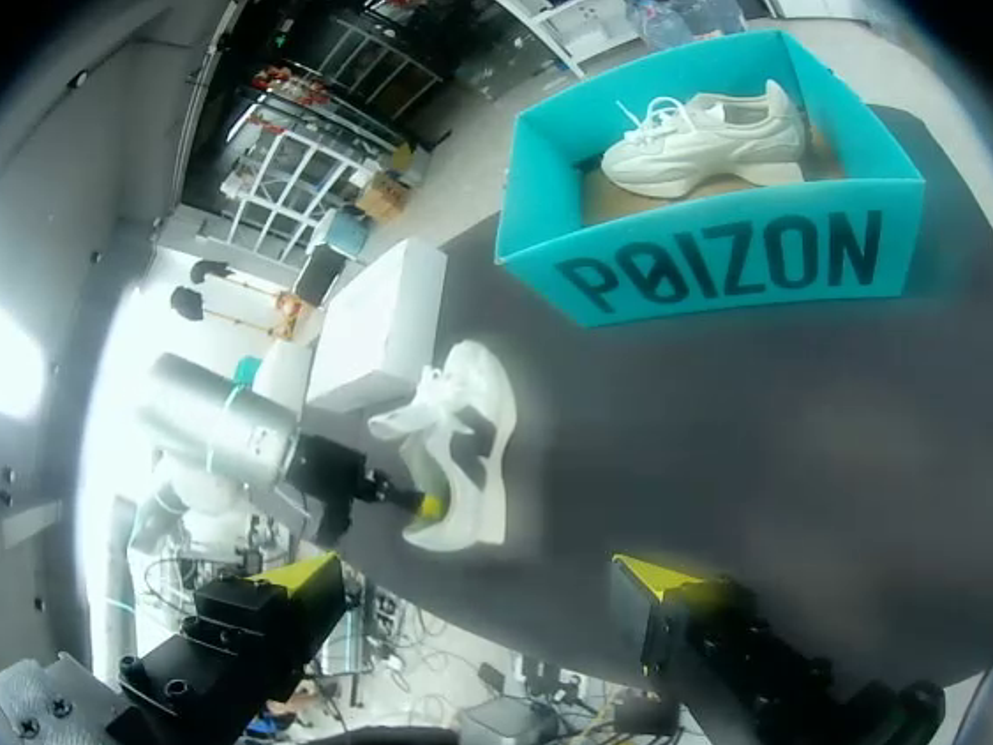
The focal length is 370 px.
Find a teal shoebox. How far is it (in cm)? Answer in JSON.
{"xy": [722, 244], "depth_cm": 22.6}
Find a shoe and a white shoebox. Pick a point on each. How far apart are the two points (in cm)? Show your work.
Shoe: at (454, 429), depth ≈ 44.8 cm
White shoebox: at (380, 323), depth ≈ 62.4 cm
Gap in the image plane ≈ 23.4 cm
Depth gap = 62.4 − 44.8 = 17.6 cm
Straight-line distance = √(gap in the image plane² + depth gap²) = √(23.4² + 17.6²) = 29.3 cm
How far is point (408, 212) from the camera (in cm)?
280.1
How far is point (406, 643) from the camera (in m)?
1.681
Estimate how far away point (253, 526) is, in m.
3.514
